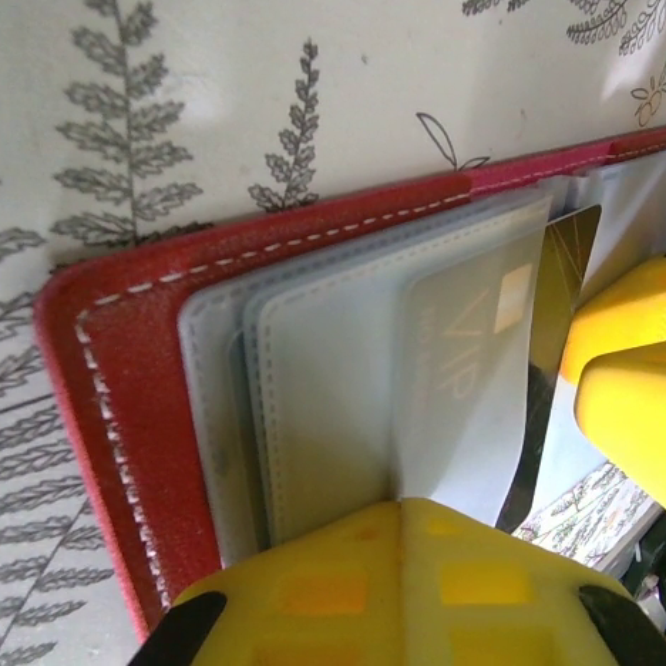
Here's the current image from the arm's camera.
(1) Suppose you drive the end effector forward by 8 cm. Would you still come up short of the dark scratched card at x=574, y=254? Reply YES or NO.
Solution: NO.
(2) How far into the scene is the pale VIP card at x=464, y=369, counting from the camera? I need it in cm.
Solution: 9.4 cm.
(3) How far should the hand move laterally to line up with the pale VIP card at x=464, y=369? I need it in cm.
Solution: Right by 1.1 cm.
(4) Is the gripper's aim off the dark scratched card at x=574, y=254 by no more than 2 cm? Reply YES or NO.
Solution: NO.
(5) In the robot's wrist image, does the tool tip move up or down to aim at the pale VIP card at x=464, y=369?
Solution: Up.
